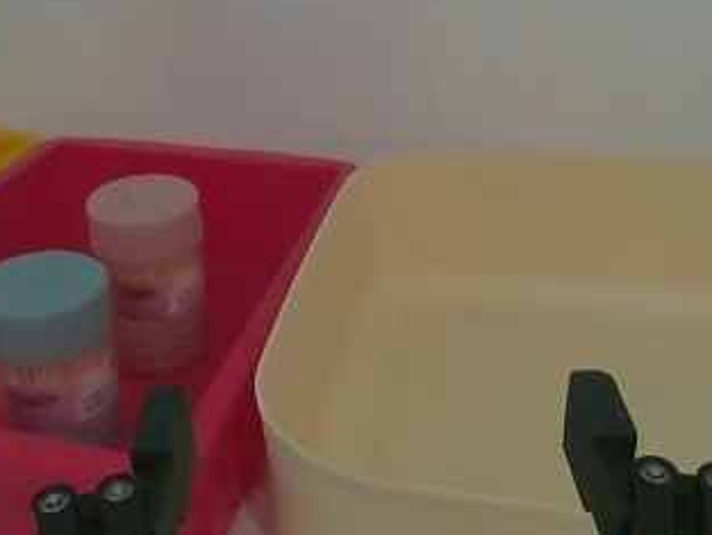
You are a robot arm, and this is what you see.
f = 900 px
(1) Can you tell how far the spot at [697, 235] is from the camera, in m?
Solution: The depth is 0.424 metres.
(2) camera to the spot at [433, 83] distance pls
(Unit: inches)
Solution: Maybe 18.8 inches.
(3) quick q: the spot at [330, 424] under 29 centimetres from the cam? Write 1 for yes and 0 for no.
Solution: 0
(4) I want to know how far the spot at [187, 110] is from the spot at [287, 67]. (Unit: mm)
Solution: Roughly 68 millimetres.
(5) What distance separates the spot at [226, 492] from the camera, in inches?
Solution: Estimated at 12.4 inches.
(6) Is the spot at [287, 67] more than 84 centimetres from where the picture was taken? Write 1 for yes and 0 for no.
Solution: 0
